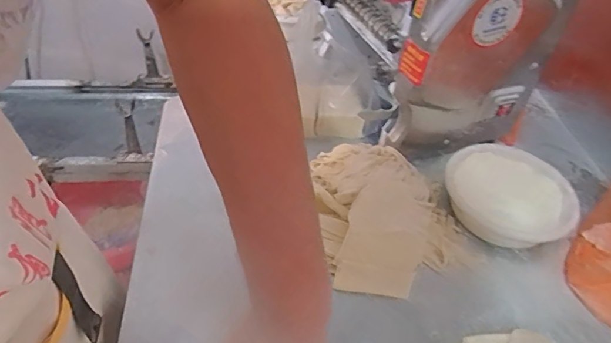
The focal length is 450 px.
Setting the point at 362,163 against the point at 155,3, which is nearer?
the point at 155,3

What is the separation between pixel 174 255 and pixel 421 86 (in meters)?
0.41

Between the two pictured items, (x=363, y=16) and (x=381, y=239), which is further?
(x=363, y=16)

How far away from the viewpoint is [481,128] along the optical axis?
2.510 feet

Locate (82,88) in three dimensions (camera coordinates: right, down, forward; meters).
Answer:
(-0.634, -0.235, 1.278)

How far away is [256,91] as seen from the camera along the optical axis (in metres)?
0.29

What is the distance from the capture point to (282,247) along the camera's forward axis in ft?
0.95

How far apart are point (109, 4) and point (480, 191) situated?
3.226 ft

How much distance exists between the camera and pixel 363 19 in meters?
0.76

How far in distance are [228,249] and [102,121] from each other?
0.85 metres

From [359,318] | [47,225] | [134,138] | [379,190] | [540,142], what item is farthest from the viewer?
[134,138]

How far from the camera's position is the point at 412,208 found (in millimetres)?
635

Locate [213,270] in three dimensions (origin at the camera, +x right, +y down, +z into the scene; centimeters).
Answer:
(-12.3, 13.3, 60.4)

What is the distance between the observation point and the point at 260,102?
0.29 meters

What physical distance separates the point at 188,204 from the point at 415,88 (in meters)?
0.38

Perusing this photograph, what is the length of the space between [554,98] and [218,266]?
809 mm

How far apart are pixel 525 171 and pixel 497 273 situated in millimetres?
189

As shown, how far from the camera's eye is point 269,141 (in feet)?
0.96

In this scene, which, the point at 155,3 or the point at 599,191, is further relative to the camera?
the point at 599,191

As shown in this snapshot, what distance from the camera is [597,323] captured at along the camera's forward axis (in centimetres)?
60.0

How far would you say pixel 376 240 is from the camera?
1.980 ft

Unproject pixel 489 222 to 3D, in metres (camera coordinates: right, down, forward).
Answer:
(0.270, 0.075, 0.658)

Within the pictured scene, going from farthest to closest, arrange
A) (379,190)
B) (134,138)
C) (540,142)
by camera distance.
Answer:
(134,138) → (540,142) → (379,190)
